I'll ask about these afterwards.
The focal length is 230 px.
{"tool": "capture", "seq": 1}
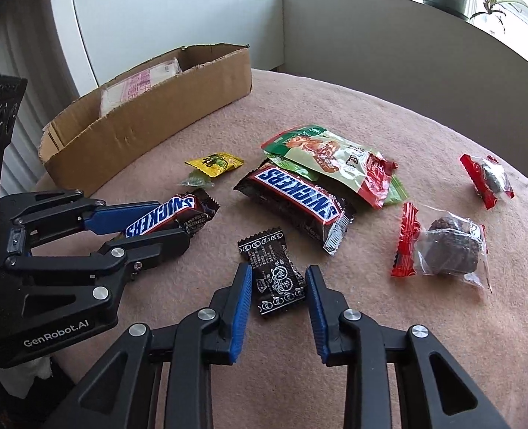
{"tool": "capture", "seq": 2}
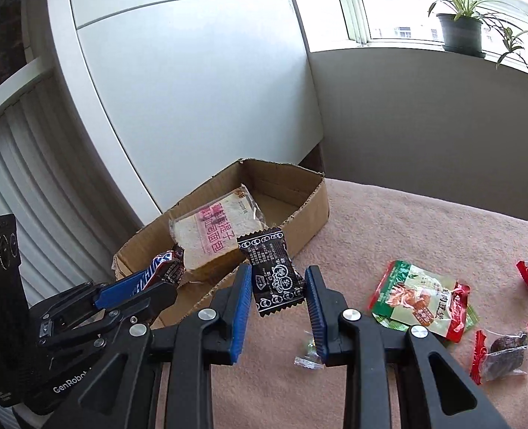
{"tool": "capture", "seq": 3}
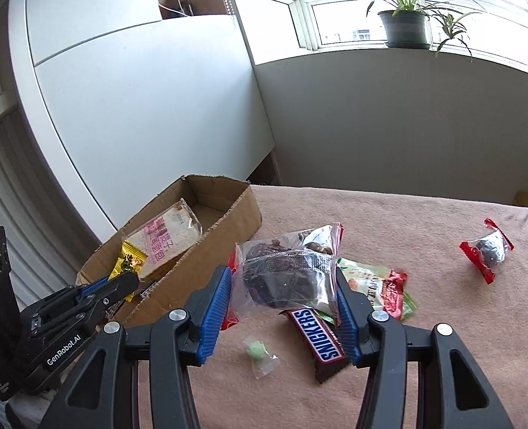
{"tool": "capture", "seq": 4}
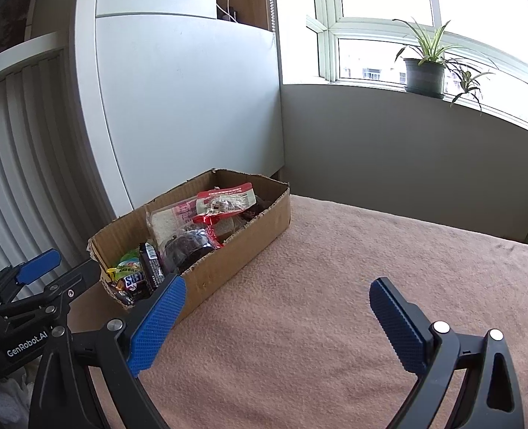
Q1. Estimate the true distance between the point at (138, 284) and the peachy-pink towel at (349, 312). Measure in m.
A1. 0.223 metres

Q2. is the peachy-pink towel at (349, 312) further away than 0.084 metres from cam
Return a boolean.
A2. true

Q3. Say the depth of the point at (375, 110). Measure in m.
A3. 0.610 metres

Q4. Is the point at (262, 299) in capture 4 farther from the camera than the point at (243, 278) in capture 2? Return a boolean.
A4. true

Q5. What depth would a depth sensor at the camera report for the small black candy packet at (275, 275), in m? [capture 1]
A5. 0.117 metres

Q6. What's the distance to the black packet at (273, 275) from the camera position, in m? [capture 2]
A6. 0.116 metres

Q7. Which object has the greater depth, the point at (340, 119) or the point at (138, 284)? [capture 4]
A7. the point at (340, 119)

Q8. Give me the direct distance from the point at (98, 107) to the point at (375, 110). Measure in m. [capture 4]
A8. 0.720 metres

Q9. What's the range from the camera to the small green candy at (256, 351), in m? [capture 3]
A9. 0.182 metres

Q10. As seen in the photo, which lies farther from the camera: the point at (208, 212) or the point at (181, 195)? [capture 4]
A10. the point at (181, 195)

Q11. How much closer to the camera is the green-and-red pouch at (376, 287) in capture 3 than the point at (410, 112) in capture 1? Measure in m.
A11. 0.048 metres

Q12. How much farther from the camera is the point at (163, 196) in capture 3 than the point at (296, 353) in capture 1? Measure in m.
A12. 0.255 metres

